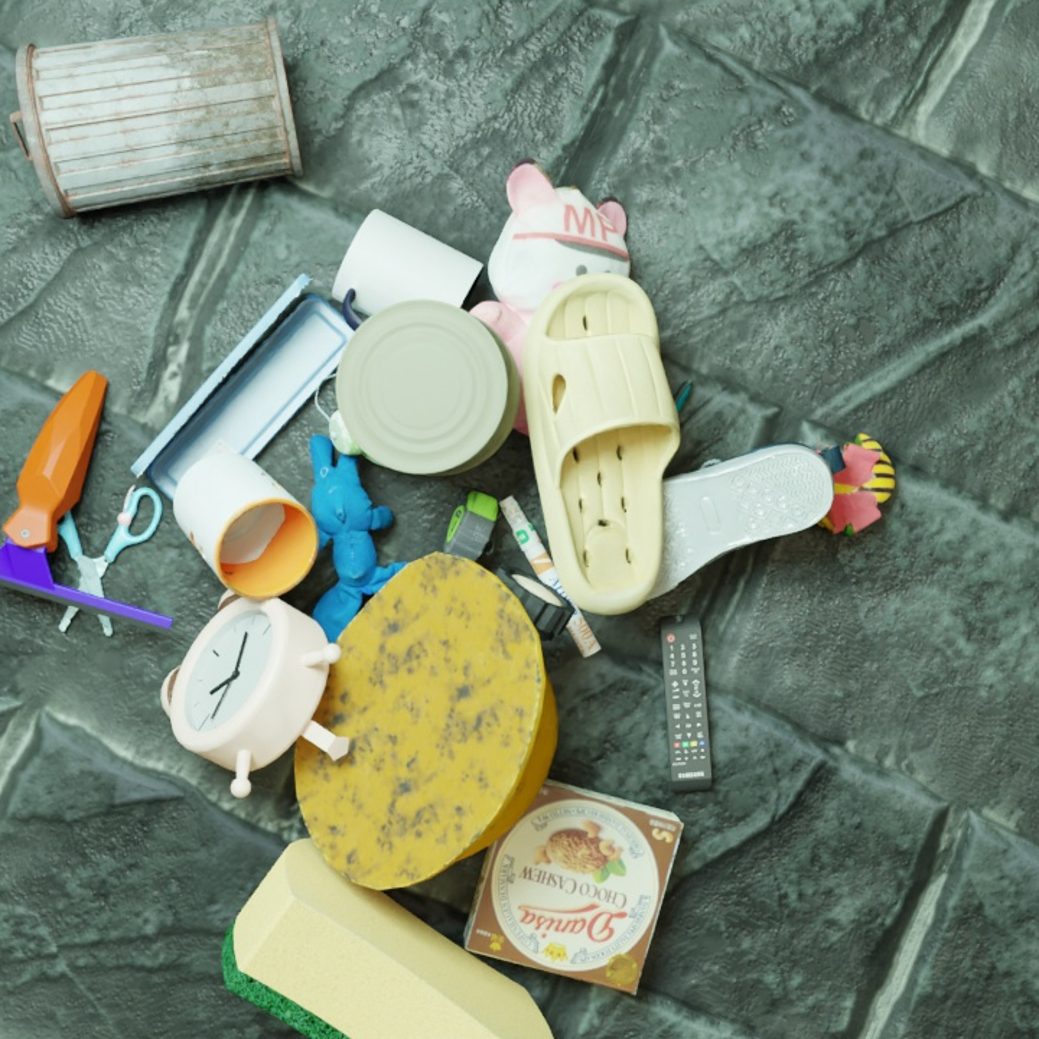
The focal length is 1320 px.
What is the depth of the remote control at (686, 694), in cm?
109.3
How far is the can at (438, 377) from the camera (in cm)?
97.1
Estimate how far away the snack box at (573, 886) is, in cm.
107.1
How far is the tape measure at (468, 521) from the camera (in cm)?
106.5
